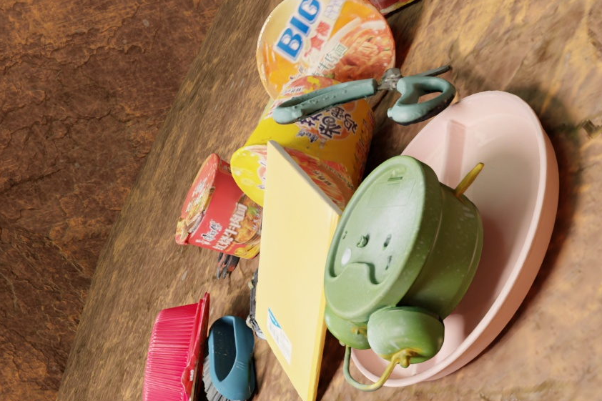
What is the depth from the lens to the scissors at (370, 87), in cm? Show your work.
Opposite edges: (273, 107), (452, 99)
Actual size parallel to the image plane ≈ 15.6 cm
Size in the image = √((452 − 273)² + (107 − 99)²) = 179 px
Focal length ≈ 660 px
Depth = focal length × actual size / size in the image = 660 × 15.6 / 179 = 57.5 cm
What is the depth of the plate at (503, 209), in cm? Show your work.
Opposite edges: (483, 91), (462, 367)
Actual size parallel to the image plane ≈ 20.6 cm
Size in the image = √((483 − 462)² + (367 − 91)²) = 277 px
Depth = focal length × actual size / size in the image = 660 × 20.6 / 277 = 49.1 cm
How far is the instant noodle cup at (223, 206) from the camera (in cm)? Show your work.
Opposite edges: (217, 154), (197, 246)
Actual size parallel to the image plane ≈ 13.5 cm
Size in the image = √((217 − 197)² + (246 − 154)²) = 94 px
Depth = focal length × actual size / size in the image = 660 × 13.5 / 94 = 94.8 cm
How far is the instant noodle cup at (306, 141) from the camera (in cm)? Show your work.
Opposite edges: (232, 153), (368, 153)
Actual size parallel to the image plane ≈ 14.1 cm
Size in the image = 368 − 232 = 136 px
Depth = focal length × actual size / size in the image = 660 × 14.1 / 136 = 68.4 cm
